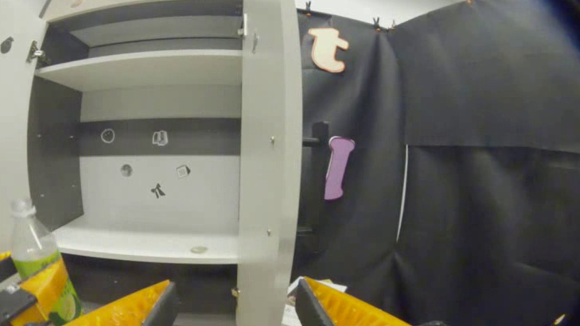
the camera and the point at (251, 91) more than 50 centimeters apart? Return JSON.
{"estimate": false}
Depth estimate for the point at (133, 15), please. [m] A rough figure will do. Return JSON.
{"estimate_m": 0.42}
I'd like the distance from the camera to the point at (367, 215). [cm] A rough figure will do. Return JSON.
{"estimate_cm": 111}
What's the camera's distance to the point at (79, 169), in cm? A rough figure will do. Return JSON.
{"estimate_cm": 56}
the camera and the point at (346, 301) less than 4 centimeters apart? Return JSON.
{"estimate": false}
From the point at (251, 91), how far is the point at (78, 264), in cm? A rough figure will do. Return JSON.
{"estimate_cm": 77}
